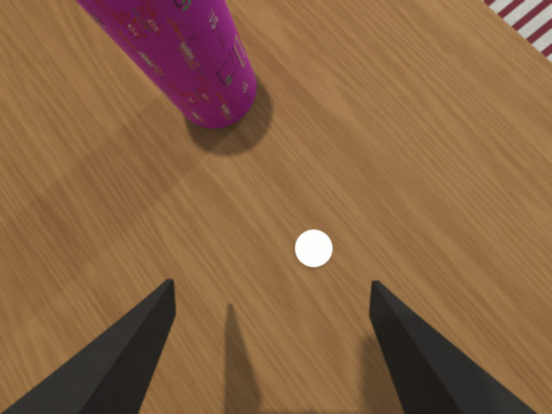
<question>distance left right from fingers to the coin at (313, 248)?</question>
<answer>right by 0.9 inches</answer>
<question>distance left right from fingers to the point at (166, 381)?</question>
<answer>left by 2.5 inches</answer>
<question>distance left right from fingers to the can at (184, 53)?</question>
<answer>left by 1.5 inches</answer>
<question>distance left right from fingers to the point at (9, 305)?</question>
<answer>left by 6.8 inches</answer>
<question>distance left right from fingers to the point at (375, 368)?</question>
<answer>right by 2.2 inches</answer>
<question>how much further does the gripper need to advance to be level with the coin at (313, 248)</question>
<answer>2.6 inches</answer>
